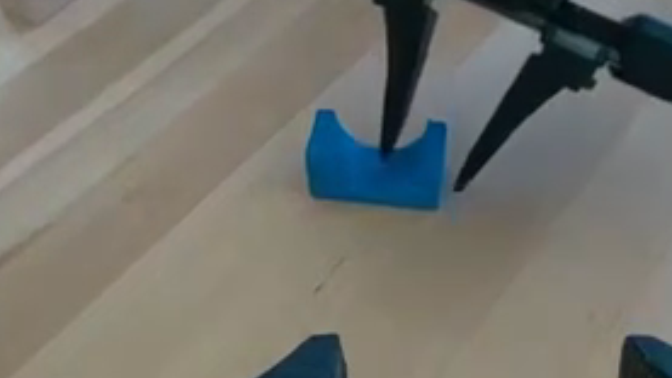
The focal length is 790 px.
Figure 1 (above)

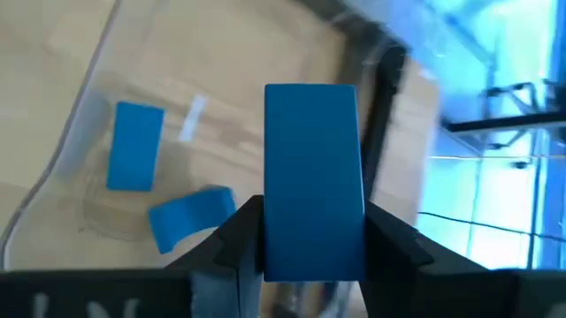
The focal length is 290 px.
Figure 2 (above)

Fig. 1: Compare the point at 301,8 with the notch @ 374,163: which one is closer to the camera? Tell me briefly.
The nearer one is the notch @ 374,163.
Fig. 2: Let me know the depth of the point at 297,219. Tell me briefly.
The point at 297,219 sits about 8.0 centimeters away.
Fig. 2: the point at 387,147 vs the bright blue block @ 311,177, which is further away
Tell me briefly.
The point at 387,147 sits farther back.
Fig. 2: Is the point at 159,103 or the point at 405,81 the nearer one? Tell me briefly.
The point at 159,103 is the nearer one.
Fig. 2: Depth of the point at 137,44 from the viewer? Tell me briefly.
It's 21.7 centimeters away.
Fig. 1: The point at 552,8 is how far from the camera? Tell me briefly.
31.8 centimeters from the camera.
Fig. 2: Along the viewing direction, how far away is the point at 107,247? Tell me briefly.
Around 20.5 centimeters.
